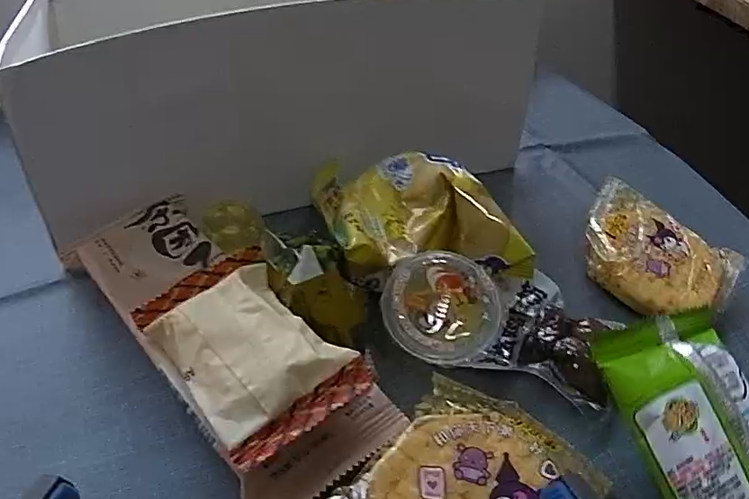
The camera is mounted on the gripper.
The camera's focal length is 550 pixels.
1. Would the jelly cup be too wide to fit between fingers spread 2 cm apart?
yep
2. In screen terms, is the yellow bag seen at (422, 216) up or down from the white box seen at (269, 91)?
down
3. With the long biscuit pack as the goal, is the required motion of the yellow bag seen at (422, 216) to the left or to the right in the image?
left
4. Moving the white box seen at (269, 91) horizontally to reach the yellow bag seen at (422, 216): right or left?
right
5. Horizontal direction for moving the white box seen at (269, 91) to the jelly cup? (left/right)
right
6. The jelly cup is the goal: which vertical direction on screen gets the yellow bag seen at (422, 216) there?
down
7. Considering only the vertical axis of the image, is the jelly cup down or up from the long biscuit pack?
up
